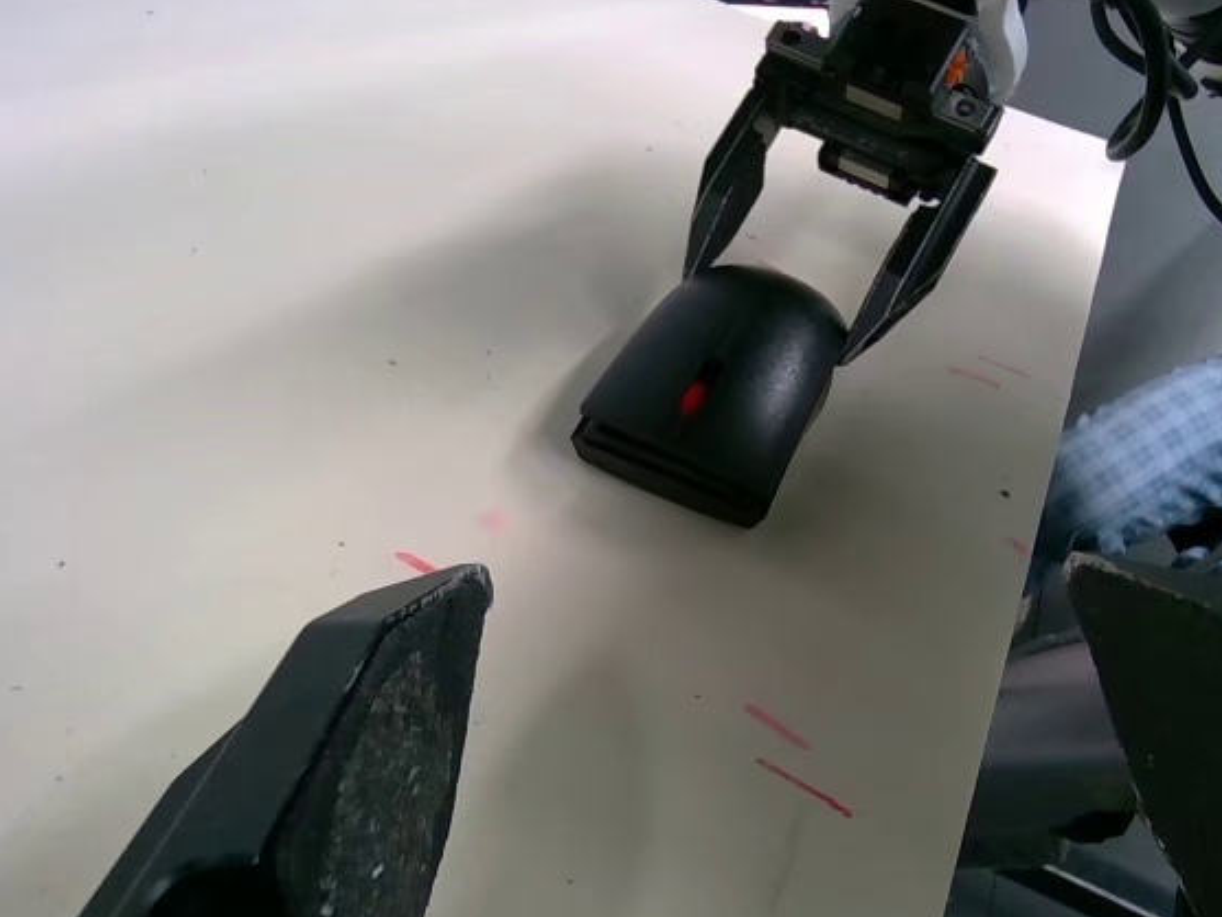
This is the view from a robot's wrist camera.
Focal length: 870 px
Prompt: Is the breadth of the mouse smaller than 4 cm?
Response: No

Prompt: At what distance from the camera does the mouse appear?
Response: 23.0 cm

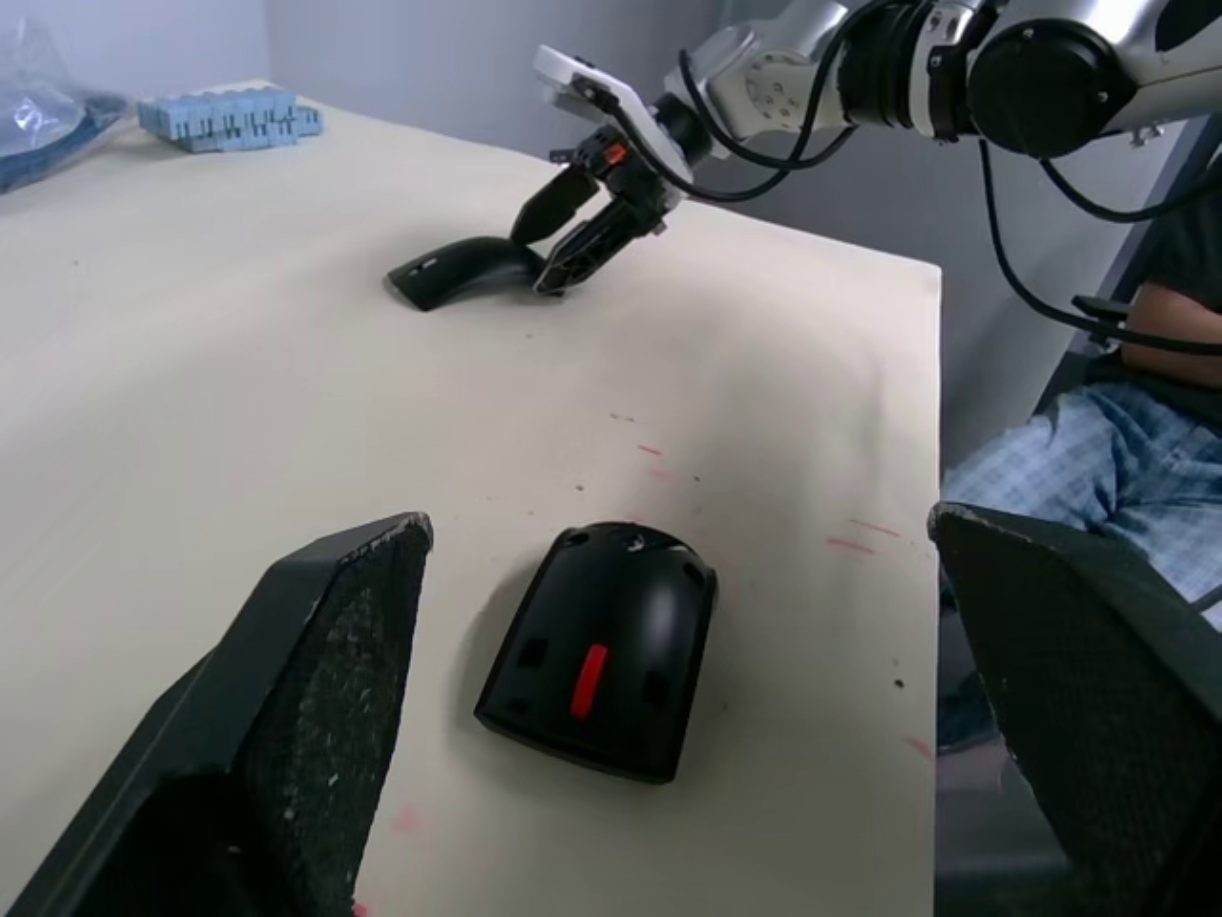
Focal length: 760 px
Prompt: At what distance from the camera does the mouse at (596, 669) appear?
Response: 20.7 cm

